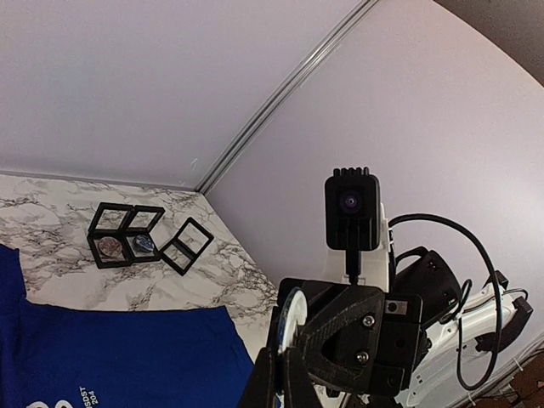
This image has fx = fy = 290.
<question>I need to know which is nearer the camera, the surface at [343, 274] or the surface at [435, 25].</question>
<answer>surface at [343, 274]</answer>
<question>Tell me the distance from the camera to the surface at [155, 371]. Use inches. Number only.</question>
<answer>13.3</answer>
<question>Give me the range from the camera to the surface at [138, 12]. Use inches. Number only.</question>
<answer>14.4</answer>
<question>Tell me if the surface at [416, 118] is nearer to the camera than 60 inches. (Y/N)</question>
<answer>Y</answer>
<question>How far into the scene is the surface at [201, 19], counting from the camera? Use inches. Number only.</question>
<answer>18.1</answer>
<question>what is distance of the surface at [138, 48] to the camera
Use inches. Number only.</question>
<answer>16.6</answer>
